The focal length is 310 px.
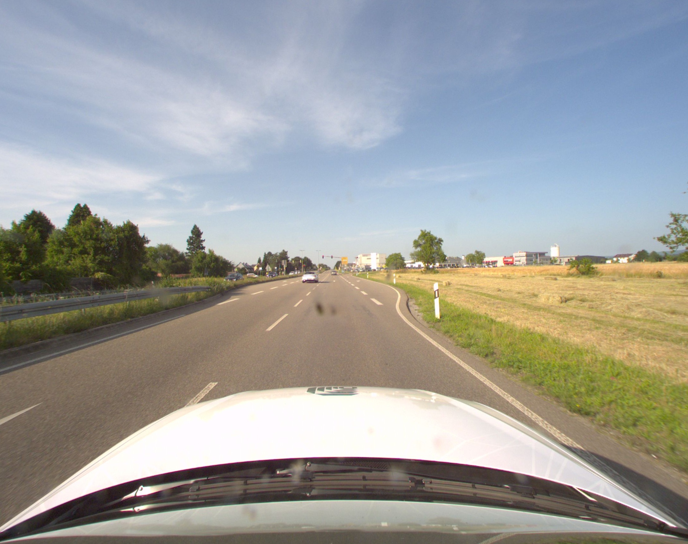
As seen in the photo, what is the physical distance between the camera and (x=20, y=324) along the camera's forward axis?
233 inches

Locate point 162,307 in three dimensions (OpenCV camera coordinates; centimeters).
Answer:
(-656, 124, 1073)

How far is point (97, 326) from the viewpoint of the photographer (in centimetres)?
743

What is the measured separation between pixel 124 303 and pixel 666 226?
1103 inches

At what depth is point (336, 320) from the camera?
9383mm

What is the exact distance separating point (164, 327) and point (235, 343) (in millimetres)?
3309

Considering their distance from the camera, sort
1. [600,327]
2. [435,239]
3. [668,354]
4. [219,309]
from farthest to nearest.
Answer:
1. [435,239]
2. [219,309]
3. [600,327]
4. [668,354]

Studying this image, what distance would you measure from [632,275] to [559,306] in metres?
25.3

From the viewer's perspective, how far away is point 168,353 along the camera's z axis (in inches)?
218

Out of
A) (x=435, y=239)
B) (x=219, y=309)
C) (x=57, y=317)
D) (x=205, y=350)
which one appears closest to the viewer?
(x=205, y=350)

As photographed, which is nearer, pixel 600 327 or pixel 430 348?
pixel 430 348

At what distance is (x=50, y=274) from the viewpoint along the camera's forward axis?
27.6 metres

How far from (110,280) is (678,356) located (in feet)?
144

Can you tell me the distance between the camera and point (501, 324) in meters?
8.87

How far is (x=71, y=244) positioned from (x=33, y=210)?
22.8m

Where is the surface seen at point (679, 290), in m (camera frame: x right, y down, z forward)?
(18.04, 0.95, 17.61)

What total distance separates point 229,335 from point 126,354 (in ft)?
7.01

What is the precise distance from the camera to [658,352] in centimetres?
649

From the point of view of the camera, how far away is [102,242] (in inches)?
1431

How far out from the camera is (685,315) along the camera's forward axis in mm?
9994

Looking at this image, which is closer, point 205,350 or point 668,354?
point 205,350

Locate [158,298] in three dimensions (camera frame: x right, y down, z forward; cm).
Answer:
(-748, 106, 1194)

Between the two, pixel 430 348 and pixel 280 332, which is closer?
pixel 430 348
